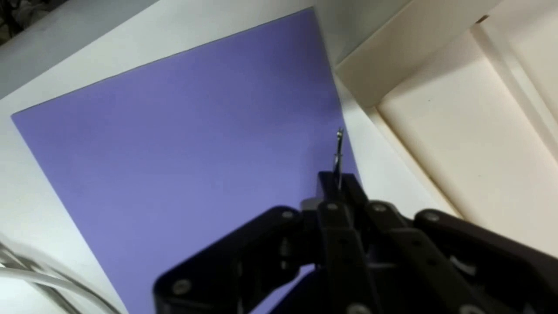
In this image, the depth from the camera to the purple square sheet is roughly 27 cm.
